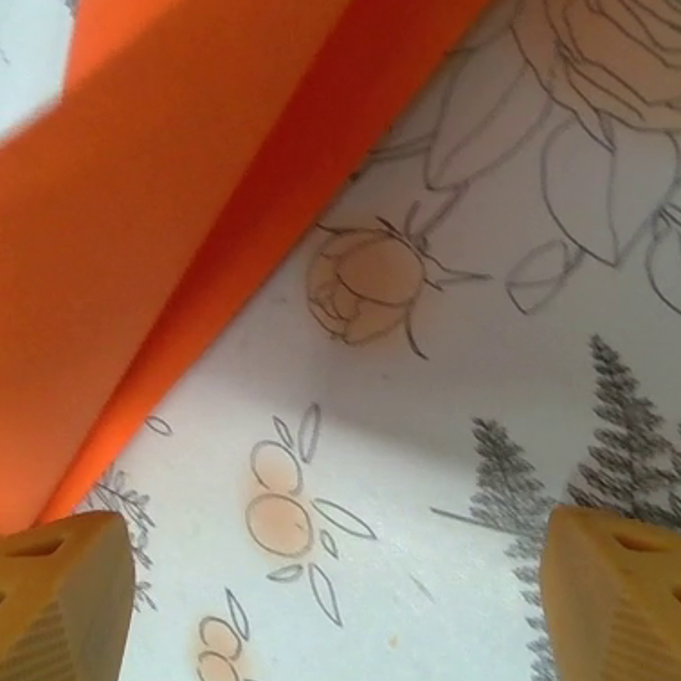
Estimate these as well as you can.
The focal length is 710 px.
Find the left/right offset of the sheet seen at (606, 280) relative to the tips of the gripper. Answer in cm.
=> right: 3.2
How far must the jaws travel forward to reach the level of the sheet seen at (606, 280), in cm? Digits only.
=> 0.9
